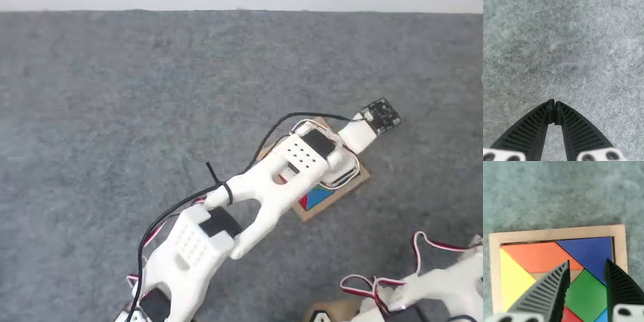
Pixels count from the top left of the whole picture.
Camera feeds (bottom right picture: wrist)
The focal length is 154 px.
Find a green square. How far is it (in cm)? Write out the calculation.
Location: (586, 292)
Edge pixels: (573, 313), (601, 282)
Size in pixels = sqrt((601 - 573)**2 + (313 - 282)**2) = 42 px
Actual size ~ 3.5 cm
Depth = focal length * actual size / size in pixels = 154 * 3.5 / 42 = 12.8 cm
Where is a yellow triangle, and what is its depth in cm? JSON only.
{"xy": [512, 283], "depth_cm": 13.5}
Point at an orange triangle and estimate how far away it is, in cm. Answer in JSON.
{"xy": [537, 256], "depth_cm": 13.4}
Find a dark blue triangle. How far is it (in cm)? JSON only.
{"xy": [588, 249], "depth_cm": 13.4}
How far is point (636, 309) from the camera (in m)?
0.07
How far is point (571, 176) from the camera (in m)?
0.14
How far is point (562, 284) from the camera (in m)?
0.10
